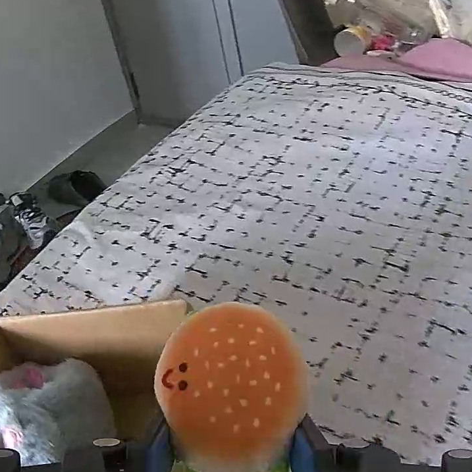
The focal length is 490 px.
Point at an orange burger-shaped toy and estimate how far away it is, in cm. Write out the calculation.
Location: (231, 381)
Endpoints: (167, 419), (305, 365)
Size in the image = √((305 − 167)² + (419 − 365)²) = 148 px
Real size ≈ 3.6 cm
Distance from the camera = focal length × real size ÷ size in the image = 490 × 3.6 ÷ 148 = 11.9 cm
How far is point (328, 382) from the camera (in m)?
0.330
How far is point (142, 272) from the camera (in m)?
0.456
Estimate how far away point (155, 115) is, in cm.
168.7
